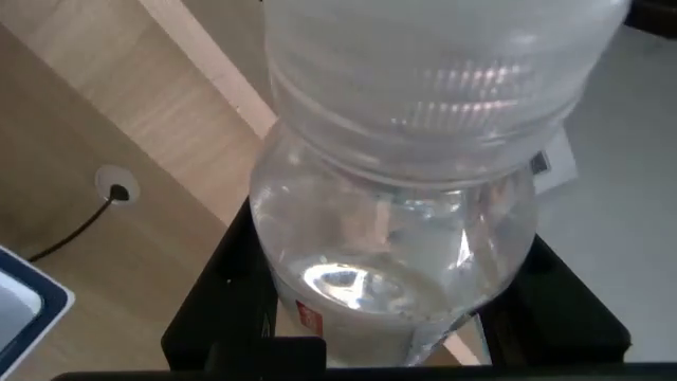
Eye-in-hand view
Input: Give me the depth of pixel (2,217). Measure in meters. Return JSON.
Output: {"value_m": 0.311}
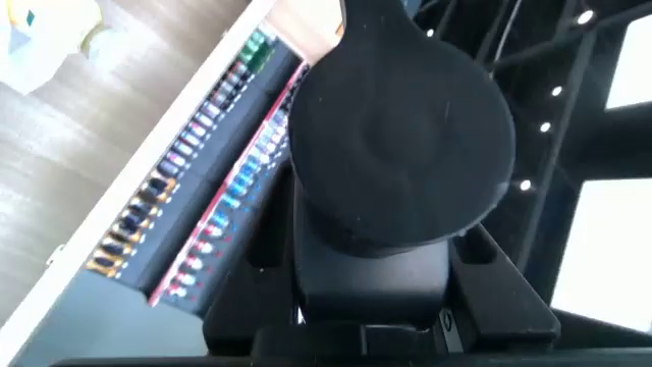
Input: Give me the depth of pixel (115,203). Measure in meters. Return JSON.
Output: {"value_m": 0.352}
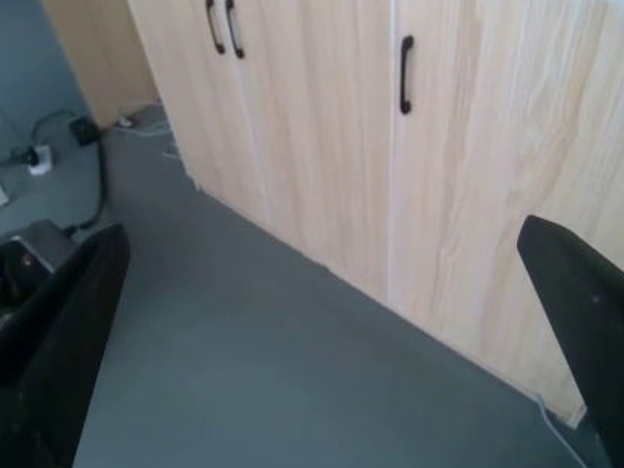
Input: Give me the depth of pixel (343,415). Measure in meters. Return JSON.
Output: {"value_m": 1.027}
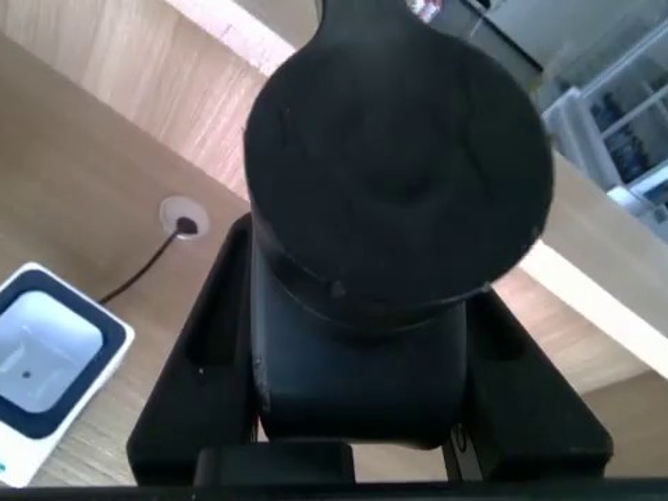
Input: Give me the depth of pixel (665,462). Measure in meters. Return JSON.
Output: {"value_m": 0.555}
